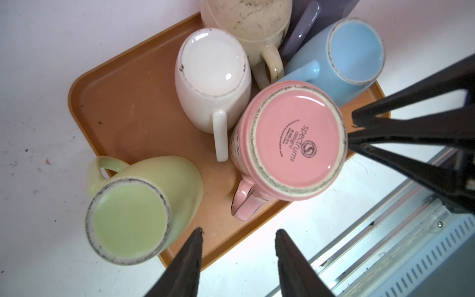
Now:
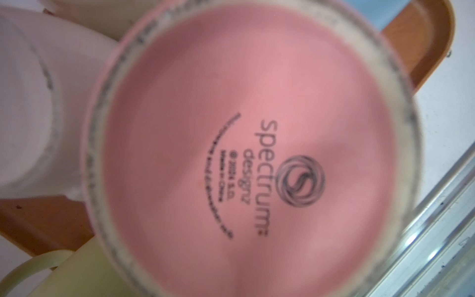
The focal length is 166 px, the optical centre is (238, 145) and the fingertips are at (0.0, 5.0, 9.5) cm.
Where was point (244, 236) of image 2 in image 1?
[286, 158]
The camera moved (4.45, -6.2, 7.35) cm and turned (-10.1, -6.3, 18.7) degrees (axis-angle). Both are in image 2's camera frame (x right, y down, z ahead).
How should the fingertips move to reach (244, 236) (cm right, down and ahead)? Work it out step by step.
Same point in image 1: (286, 158)
Lens distortion: small
Without the rotation = (286, 158) rotated by (10.1, 6.3, -18.7) degrees = (304, 109)
Parallax in y = 109 - 236 = -127 px
Pixels from centre = 109 - 145 = -36 px
Depth = (focal length * move down - pixels from centre * move ahead) / parallax = (166 * (-6.2) - (-36) * 7.35) / (-127) = (-1029.2 - (-264.6)) / (-127) = -764.6 / (-127) = 6.0 cm
Right of the camera: about 0.2 cm
Down from the camera: about 3.1 cm
From the fingertips = (right, down, depth) - fingertips = (0.2, 3.1, 6.0) - (0.0, 5.0, 9.5) = (0.2, -1.9, -3.5) cm
Between the fingers? no
